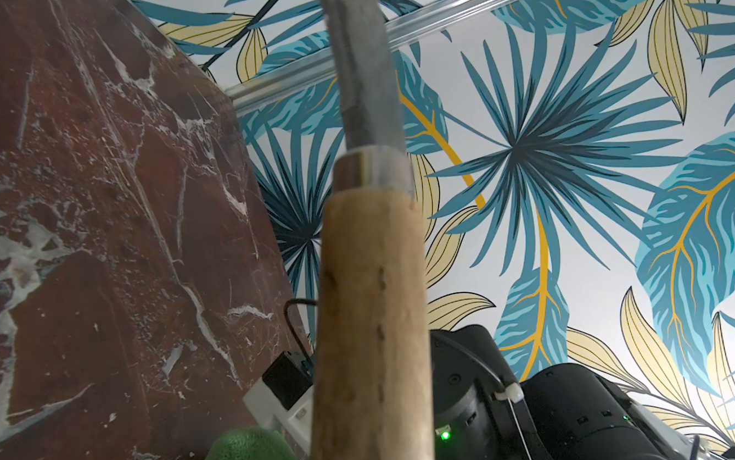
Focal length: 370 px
Input: Find the distance between the spot at pixel (497,64) and the camera.
[A] 118.0 cm
[B] 329.2 cm
[C] 70.6 cm
[D] 197.1 cm
Output: C
Input: depth from camera for the spot at pixel (189,8)
[A] 111.5 cm
[B] 50.8 cm
Output: B
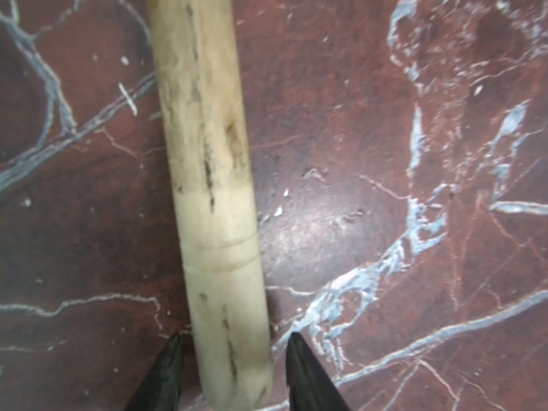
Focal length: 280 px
Input: Find the distance between the spot at pixel (104,244) and the camera.
[A] 1.0 cm
[B] 8.3 cm
[C] 4.1 cm
[D] 2.0 cm
Output: B
Input: depth from camera for the spot at pixel (0,314)
[A] 4.8 cm
[B] 3.1 cm
[C] 7.7 cm
[D] 1.9 cm
Output: C
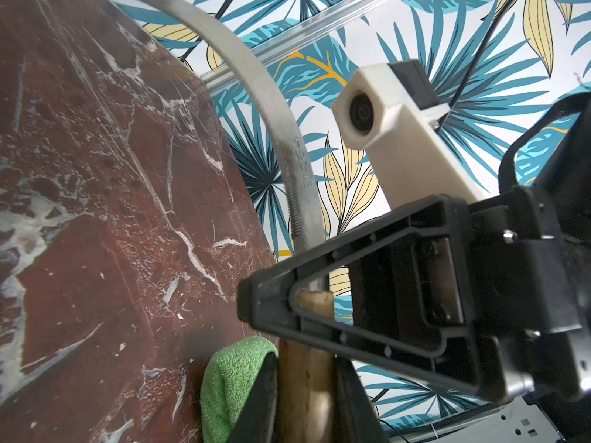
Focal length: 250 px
Input: Find the distance between the spot at pixel (310,376) and the camera.
[A] 4.8 cm
[B] 7.8 cm
Output: B
Input: depth from camera for the spot at pixel (108,302)
[A] 12.9 cm
[B] 27.7 cm
[C] 40.6 cm
[D] 18.9 cm
Output: D
